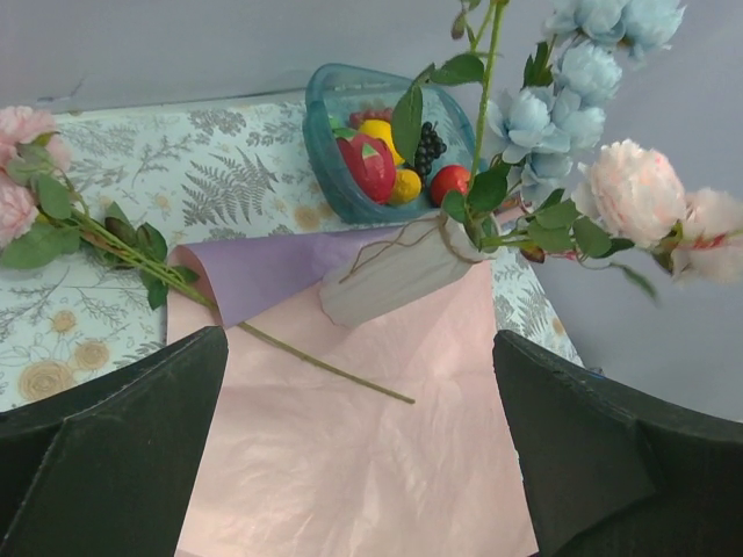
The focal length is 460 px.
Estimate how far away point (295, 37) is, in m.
0.59
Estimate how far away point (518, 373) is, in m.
0.13
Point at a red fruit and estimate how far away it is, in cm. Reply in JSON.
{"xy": [367, 156], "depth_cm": 61.5}
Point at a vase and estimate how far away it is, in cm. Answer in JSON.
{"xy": [430, 254], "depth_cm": 46.5}
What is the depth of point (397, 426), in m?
0.61
